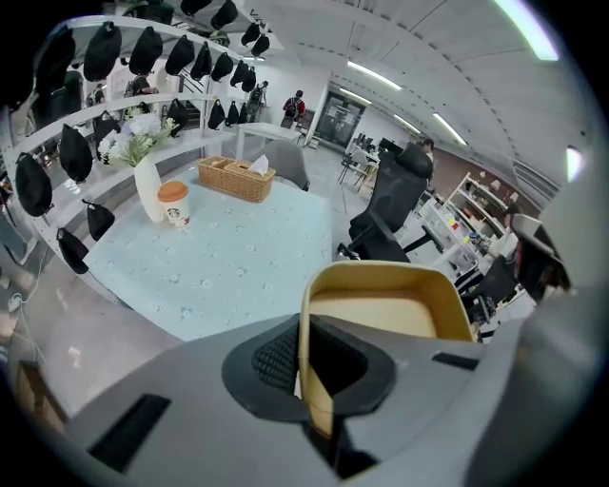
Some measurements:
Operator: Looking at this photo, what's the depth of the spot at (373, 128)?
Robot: It's roughly 454.6 centimeters from the lens.
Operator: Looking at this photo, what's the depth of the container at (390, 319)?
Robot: It's roughly 14.3 centimeters from the lens.
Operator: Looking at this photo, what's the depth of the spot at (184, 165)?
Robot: It's roughly 141.1 centimeters from the lens.
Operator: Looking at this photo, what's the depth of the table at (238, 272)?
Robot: It's roughly 33.9 centimeters from the lens.
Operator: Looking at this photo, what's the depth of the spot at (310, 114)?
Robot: It's roughly 369.6 centimeters from the lens.
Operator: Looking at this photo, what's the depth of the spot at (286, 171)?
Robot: It's roughly 104.0 centimeters from the lens.
